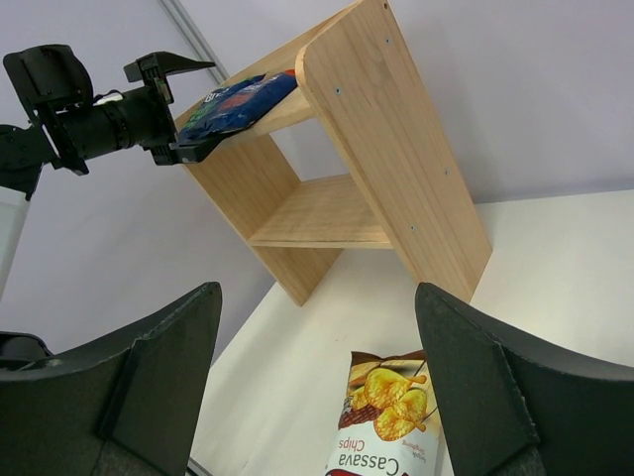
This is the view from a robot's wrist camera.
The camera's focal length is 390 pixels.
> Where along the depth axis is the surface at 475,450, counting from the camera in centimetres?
9.5 cm
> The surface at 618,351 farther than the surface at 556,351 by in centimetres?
39.6 cm
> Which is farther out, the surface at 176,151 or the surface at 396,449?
The surface at 176,151
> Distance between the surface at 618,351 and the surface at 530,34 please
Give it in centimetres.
46.9 cm
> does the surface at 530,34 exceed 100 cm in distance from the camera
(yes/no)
No
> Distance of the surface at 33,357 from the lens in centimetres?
44.8 cm
